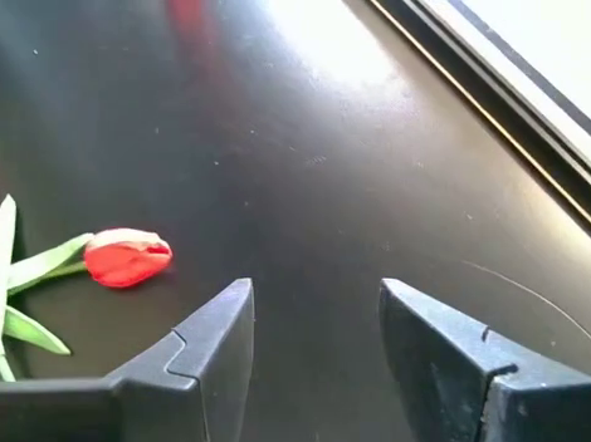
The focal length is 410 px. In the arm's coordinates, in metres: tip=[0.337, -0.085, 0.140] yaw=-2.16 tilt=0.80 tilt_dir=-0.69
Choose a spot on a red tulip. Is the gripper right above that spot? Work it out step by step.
Red tulip: at (126, 253)
Going straight down, the gripper lands at: (279, 361)
Error right in the image ≈ -0.090 m
Error up in the image ≈ 0.053 m
Image right, in the arm's axes = (cos(yaw), sin(yaw)) = (cos(-2.16), sin(-2.16)) = (-0.556, -0.831)
Image up, in the arm's axes = (-sin(yaw), cos(yaw)) = (0.831, -0.556)
Move = error right · image right + error up · image up = -0.090 · (-0.556, -0.831) + 0.053 · (0.831, -0.556) = (0.094, 0.045) m
Goal = tip + move = (0.337, -0.085) + (0.094, 0.045) = (0.431, -0.040) m
Distance to move = √(0.094² + 0.045²) = 0.104 m
Lined up (within 0.02 m)? 0.104 ≥ 0.02, so no
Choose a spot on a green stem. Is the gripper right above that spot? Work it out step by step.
Green stem: at (0, 362)
Going straight down, the gripper lands at: (279, 361)
Error right in the image ≈ -0.152 m
Error up in the image ≈ -0.004 m
Image right, in the arm's axes = (cos(yaw), sin(yaw)) = (cos(-2.16), sin(-2.16)) = (-0.556, -0.831)
Image up, in the arm's axes = (-sin(yaw), cos(yaw)) = (0.831, -0.556)
Move = error right · image right + error up · image up = -0.152 · (-0.556, -0.831) + (-0.004) · (0.831, -0.556) = (0.081, 0.129) m
Goal = tip + move = (0.337, -0.085) + (0.081, 0.129) = (0.418, 0.044) m
Distance to move = √(0.081² + 0.129²) = 0.152 m
Lined up (within 0.02 m)? 0.152 ≥ 0.02, so no
